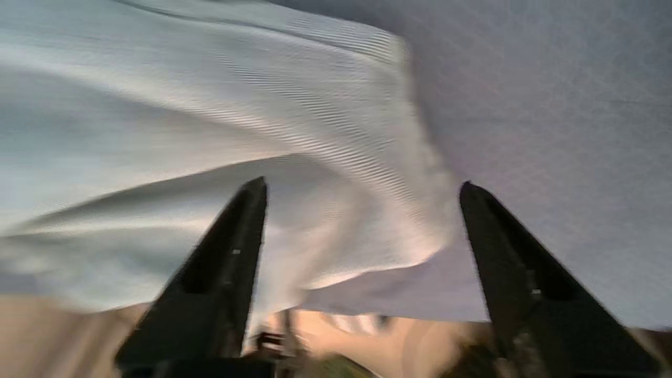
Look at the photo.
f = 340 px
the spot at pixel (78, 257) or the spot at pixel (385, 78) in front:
spot at pixel (385, 78)
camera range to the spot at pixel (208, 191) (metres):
0.181
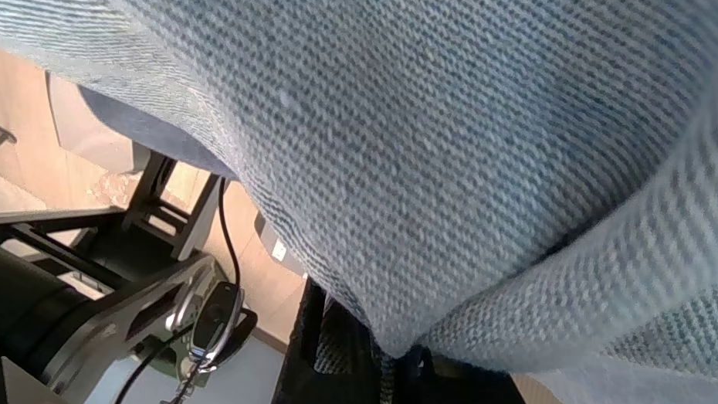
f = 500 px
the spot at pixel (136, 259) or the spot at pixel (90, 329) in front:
spot at pixel (90, 329)
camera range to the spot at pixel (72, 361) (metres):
0.372
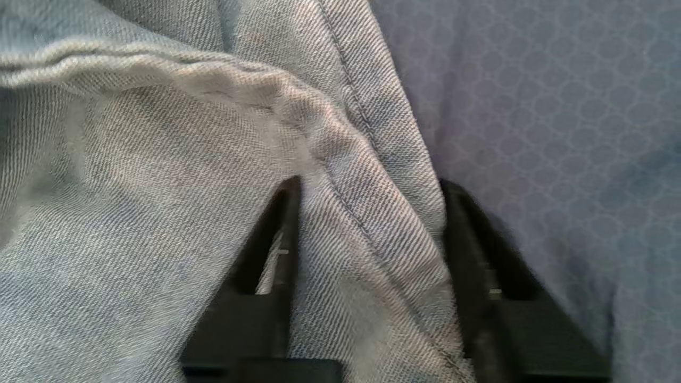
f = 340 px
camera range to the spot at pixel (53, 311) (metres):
0.109
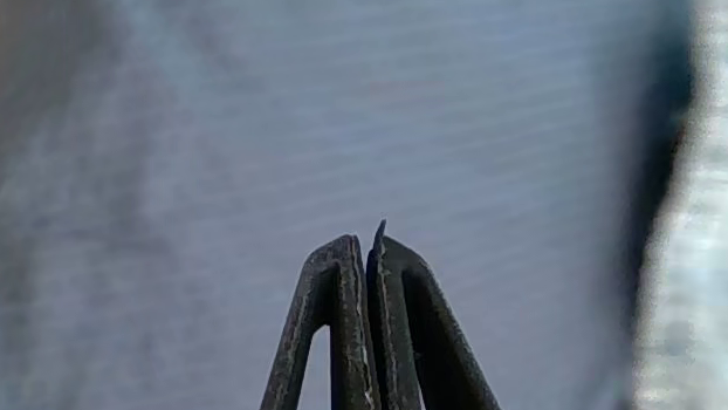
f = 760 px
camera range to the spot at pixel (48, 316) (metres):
0.218
